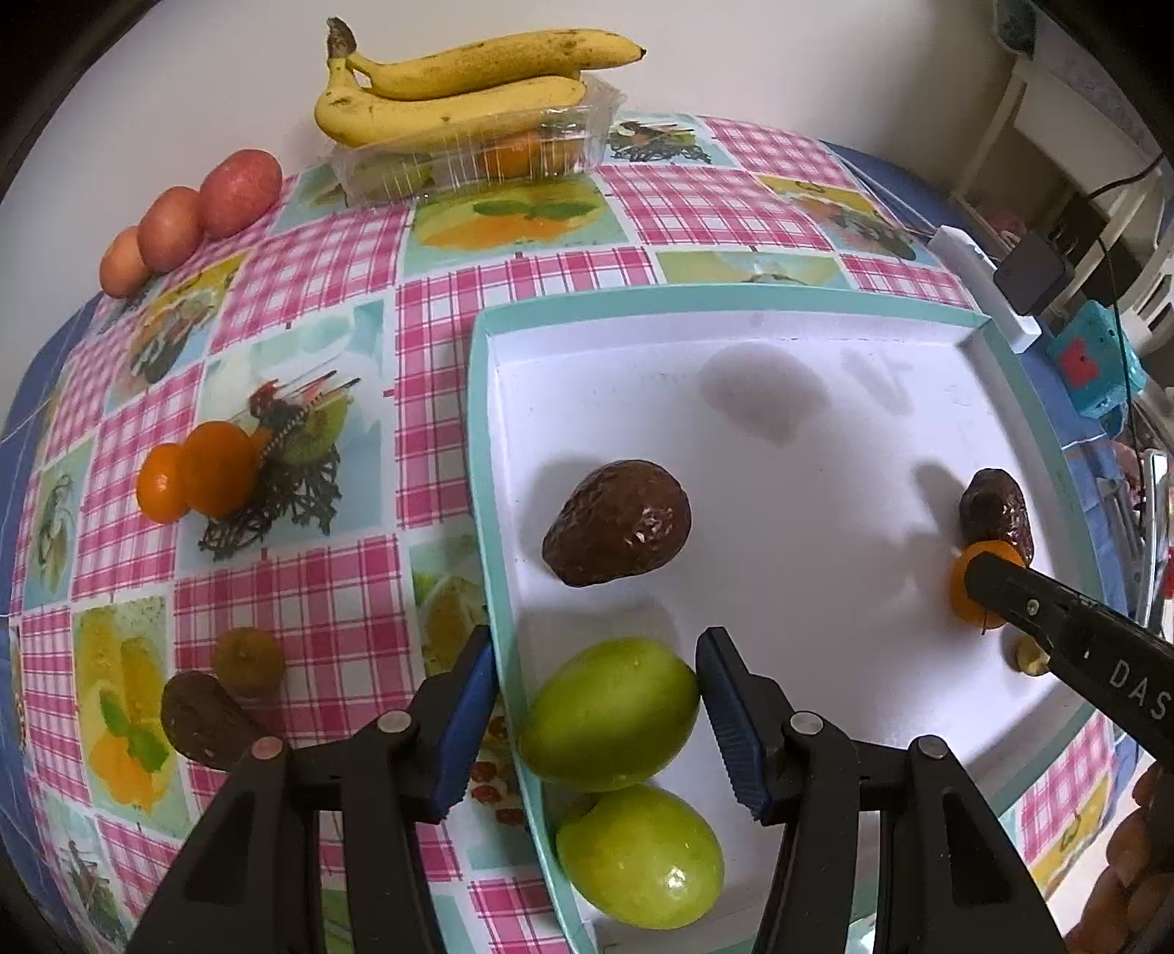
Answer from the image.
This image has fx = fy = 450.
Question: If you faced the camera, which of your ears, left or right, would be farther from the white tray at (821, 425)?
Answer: Right

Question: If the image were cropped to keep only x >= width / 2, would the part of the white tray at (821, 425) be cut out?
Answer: No

